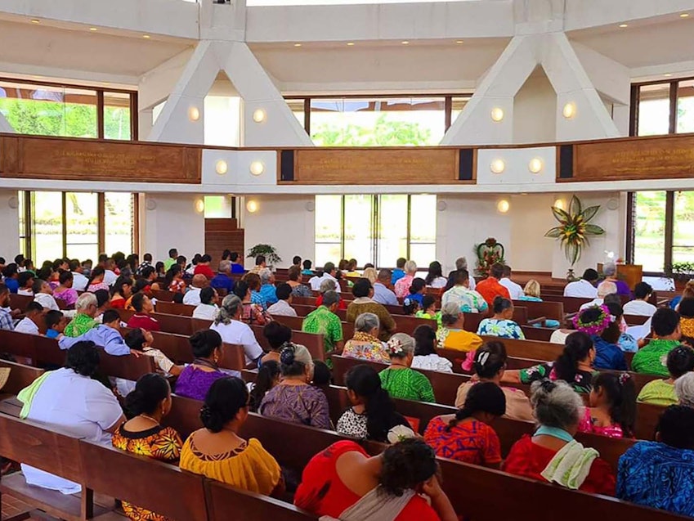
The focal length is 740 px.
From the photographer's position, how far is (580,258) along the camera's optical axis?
54.7 feet

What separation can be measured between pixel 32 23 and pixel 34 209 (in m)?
4.98

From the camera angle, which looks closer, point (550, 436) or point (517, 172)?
point (550, 436)

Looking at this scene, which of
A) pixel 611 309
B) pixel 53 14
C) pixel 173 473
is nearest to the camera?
pixel 173 473

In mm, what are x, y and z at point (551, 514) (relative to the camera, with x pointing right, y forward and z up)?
(802, 2978, -1000)

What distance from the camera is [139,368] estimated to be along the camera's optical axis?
5.67m

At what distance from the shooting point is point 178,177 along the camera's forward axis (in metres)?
16.1

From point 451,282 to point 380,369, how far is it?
3.99 metres

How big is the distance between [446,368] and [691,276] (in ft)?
40.1

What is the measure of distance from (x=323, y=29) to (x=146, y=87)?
488 cm

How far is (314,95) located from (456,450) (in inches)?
660

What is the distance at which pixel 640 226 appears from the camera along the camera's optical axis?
696 inches

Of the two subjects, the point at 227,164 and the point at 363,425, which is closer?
the point at 363,425

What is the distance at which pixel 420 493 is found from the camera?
269 centimetres

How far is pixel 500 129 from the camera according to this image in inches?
664

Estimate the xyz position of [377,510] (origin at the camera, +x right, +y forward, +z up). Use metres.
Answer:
(0.10, 2.60, -0.87)

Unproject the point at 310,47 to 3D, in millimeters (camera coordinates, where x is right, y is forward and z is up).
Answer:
(-868, 17447, 5004)

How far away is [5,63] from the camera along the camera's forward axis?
16.5 m

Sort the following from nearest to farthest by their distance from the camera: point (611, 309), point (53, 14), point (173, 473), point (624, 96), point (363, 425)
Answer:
point (173, 473) → point (363, 425) → point (611, 309) → point (53, 14) → point (624, 96)

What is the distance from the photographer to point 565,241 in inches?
659

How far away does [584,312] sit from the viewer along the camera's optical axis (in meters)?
6.10

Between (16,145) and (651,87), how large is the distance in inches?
559

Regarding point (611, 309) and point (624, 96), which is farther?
point (624, 96)
